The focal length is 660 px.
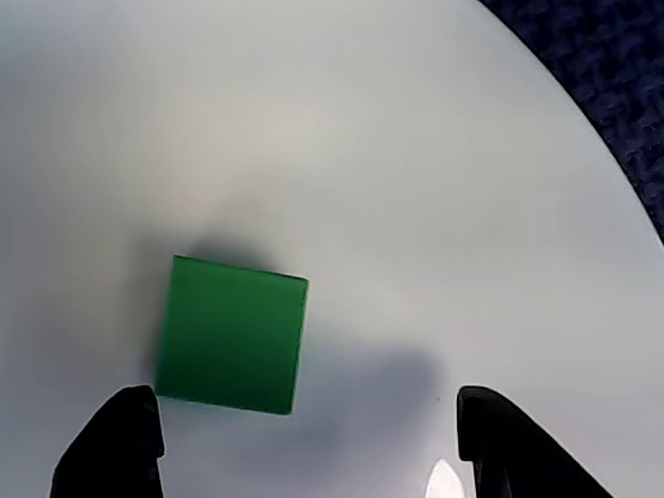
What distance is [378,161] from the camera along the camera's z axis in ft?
0.39

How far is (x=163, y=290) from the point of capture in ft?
0.36

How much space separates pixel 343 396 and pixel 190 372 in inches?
1.22

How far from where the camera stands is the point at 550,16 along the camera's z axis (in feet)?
0.41

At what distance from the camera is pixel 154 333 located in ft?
0.36

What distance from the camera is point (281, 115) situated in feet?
0.38

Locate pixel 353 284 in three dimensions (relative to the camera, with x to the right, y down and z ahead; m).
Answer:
(0.004, 0.006, 0.119)

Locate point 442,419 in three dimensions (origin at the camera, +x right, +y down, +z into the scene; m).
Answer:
(0.021, 0.032, 0.120)

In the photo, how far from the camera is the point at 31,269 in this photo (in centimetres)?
10.3

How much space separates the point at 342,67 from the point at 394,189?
24 millimetres

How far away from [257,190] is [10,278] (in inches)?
1.91

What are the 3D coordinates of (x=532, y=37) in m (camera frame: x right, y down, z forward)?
(0.042, -0.045, 0.128)

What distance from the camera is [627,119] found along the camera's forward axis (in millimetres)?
126

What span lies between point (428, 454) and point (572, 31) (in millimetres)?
92

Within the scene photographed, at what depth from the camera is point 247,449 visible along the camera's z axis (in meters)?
0.11

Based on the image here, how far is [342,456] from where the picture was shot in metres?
0.12

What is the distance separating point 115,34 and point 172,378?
0.06 metres

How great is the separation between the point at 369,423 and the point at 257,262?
0.04m
